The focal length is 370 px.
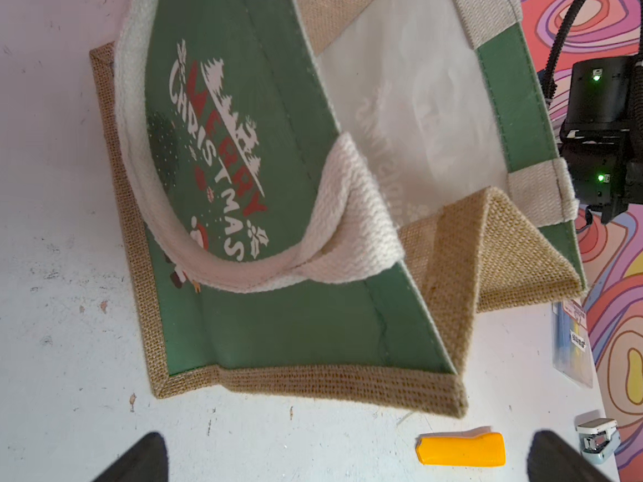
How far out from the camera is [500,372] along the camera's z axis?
0.494 m

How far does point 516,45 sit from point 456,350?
20.0 centimetres

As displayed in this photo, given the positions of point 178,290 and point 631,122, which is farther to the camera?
point 631,122

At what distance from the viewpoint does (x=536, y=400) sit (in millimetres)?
527

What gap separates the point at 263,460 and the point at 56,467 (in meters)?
0.134

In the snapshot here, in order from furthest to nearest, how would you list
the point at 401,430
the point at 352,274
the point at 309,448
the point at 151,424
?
the point at 401,430 > the point at 309,448 > the point at 151,424 > the point at 352,274

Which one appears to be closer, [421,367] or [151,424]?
[421,367]

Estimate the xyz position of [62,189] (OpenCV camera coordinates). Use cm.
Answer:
(-17.6, -3.3, 26.9)

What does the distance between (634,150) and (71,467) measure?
49.4 centimetres

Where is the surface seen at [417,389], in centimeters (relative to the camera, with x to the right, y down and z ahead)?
(3.0, 4.3, 11.4)

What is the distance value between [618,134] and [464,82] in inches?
7.85

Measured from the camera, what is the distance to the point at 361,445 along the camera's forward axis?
1.141 ft

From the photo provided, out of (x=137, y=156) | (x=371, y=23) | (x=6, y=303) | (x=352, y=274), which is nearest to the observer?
(x=352, y=274)

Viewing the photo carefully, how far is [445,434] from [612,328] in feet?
1.747

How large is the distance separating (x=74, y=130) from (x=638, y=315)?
2.963ft

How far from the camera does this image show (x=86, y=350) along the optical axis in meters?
0.253

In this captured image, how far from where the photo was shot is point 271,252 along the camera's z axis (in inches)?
5.49

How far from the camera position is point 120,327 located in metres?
0.267

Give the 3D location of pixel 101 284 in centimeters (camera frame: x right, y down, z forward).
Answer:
(-15.0, 2.8, 26.7)

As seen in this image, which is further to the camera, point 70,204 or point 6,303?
point 70,204

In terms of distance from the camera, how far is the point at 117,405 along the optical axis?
254mm

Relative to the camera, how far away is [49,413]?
0.771 ft

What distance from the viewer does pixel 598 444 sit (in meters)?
0.558
